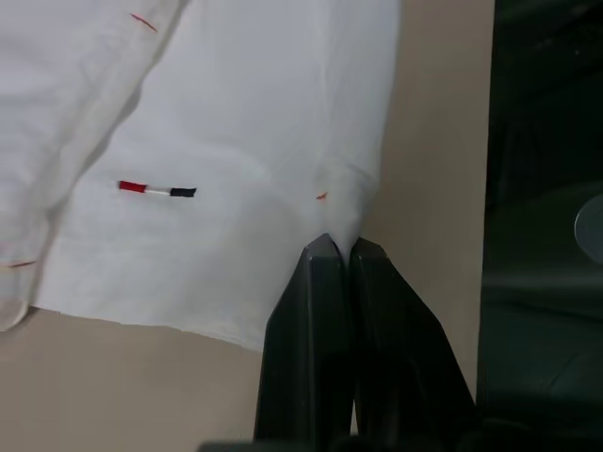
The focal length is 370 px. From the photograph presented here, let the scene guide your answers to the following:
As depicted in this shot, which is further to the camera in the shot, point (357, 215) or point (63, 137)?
point (63, 137)

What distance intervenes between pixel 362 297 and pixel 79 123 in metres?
0.149

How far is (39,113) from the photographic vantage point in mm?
155

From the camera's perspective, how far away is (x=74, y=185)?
0.152m

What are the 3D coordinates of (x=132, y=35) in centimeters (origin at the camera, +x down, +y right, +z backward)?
(-8.6, -7.5, -16.2)

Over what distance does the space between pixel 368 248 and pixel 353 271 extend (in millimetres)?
13

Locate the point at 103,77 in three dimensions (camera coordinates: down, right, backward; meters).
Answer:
(-0.066, -0.086, -0.159)

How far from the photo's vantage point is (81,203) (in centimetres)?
14.6

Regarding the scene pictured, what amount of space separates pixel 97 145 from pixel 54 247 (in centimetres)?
4.5

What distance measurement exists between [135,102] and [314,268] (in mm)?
129

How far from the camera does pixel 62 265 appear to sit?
0.475ft

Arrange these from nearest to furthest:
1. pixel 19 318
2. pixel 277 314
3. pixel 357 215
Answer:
pixel 277 314, pixel 357 215, pixel 19 318

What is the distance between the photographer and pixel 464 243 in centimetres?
11.7

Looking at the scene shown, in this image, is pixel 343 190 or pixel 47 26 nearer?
pixel 343 190

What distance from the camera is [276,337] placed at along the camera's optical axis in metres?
0.065

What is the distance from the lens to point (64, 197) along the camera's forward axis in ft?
0.492

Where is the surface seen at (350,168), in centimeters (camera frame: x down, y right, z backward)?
(-1.7, 1.4, -10.6)

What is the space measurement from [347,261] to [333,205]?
0.021m

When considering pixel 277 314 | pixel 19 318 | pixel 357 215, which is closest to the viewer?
pixel 277 314

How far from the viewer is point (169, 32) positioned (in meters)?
0.162

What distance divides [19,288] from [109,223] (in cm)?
4.2

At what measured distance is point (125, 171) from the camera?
148 millimetres

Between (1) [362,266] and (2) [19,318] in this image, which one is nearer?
(1) [362,266]
